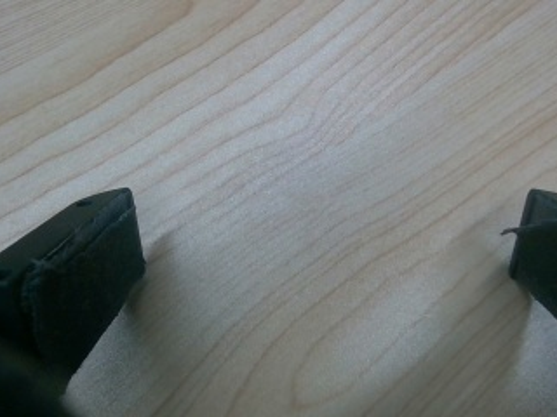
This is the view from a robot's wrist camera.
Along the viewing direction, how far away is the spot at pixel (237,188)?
10.6 centimeters
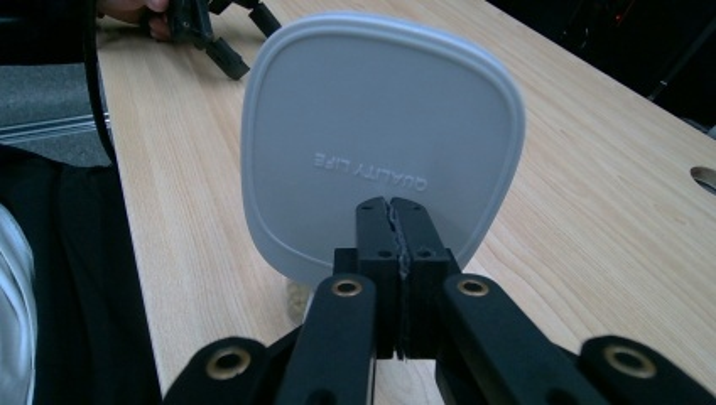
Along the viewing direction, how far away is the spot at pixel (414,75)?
9.3 centimeters
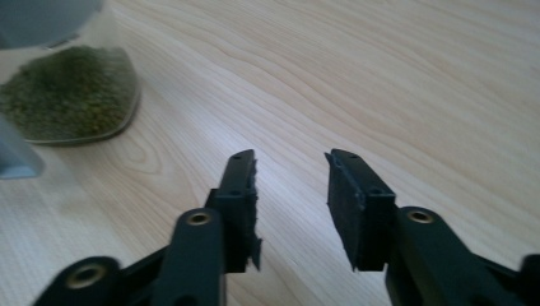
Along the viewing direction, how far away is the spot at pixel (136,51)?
24.2 centimeters
